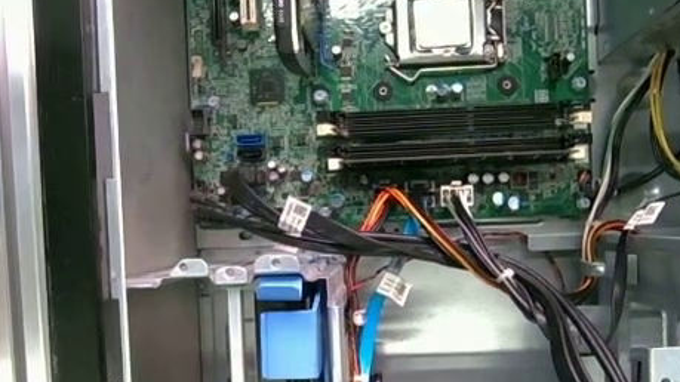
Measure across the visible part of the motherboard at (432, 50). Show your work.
Physical span ≈ 24.2 cm
Edge pixels: (190, 50), (587, 50)
Span in the image = 587 − 190 = 397 px
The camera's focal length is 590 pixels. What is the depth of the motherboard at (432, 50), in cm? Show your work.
Depth = focal length × physical span ÷ span in the image = 590 × 24.2 ÷ 397 = 36.0 cm
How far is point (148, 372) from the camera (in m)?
0.289
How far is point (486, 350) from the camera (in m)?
0.375
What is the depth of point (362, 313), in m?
0.302
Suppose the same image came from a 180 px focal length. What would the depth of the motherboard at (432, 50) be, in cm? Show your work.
Depth = focal length × physical span ÷ span in the image = 180 × 24.2 ÷ 397 = 11.0 cm
